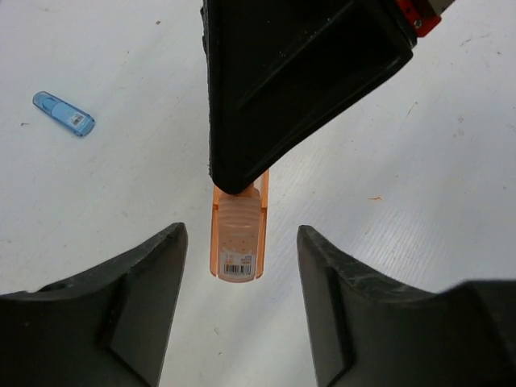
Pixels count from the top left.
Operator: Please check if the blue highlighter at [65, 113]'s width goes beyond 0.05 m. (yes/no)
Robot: No
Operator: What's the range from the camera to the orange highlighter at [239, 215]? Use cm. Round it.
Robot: ~14 cm
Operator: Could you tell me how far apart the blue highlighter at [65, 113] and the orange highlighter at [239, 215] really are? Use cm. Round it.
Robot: ~32 cm
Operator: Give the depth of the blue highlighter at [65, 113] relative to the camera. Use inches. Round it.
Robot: ~14 in
